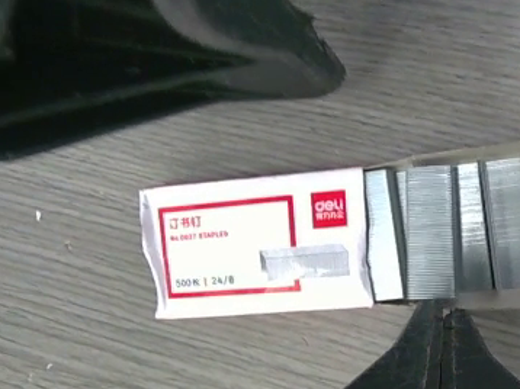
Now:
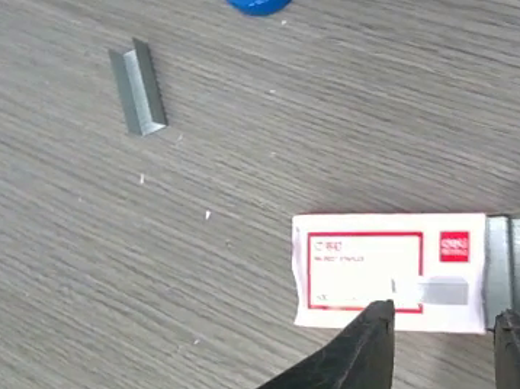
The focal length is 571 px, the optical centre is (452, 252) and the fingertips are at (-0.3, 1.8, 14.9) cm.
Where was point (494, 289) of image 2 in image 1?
[379, 254]
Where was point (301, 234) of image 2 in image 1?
[151, 211]
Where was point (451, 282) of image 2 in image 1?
[328, 251]
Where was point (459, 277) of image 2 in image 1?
[338, 245]
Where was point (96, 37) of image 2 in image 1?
out of view
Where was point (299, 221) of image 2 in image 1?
[148, 196]
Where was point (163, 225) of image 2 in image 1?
out of view
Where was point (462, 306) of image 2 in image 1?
[344, 278]
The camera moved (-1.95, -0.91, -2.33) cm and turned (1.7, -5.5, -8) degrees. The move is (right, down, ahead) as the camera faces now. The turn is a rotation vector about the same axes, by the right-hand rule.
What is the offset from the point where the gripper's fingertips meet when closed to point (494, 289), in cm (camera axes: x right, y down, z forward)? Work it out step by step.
In image 1: (379, 254)
Lens distortion: small
Without the rotation = (379, 254) rotated by (-1.7, 5.5, 8) degrees = (433, 265)
Parallax in x = 433 - 494 = -61 px
Pixels from centre = 433 - 452 = -19 px
Depth = (focal length * move right - pixels from centre * move ahead) / parallax = (571 * (-1.95) - (-19) * (-2.33)) / (-61) = (-1113.45 - 44.27) / (-61) = -1157.72 / (-61) = 19.0 cm
Right of the camera = (x - centre x) * depth / focal length = (494 - 452) * 19.0 / 571 = 1.4 cm
Down from the camera = (y - centre y) * depth / focal length = (289 - 252) * 19.0 / 571 = 1.2 cm
Offset = (right, down, depth) - fingertips = (1.4, 1.2, 19.0) - (-0.3, 1.8, 14.9) = (1.7, -0.6, 4.1) cm
Between the fingers? no
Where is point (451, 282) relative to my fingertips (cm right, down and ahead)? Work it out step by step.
In image 1: (328, 251)
Lens distortion: small
Without the rotation = (328, 251) rotated by (-1.7, 5.5, 8) degrees = (384, 255)
Parallax in x = 384 - 451 = -67 px
Pixels from centre = 384 - 452 = -68 px
Depth = (focal length * move right - pixels from centre * move ahead) / parallax = (571 * (-1.95) - (-68) * (-2.33)) / (-67) = (-1113.45 - 158.44) / (-67) = -1271.89 / (-67) = 19.0 cm
Right of the camera = (x - centre x) * depth / focal length = (451 - 452) * 19.0 / 571 = 0.0 cm
Down from the camera = (y - centre y) * depth / focal length = (282 - 252) * 19.0 / 571 = 1.0 cm
Offset = (right, down, depth) - fingertips = (0.0, 1.0, 19.0) - (-0.3, 1.8, 14.9) = (0.3, -0.8, 4.1) cm
Between the fingers? no
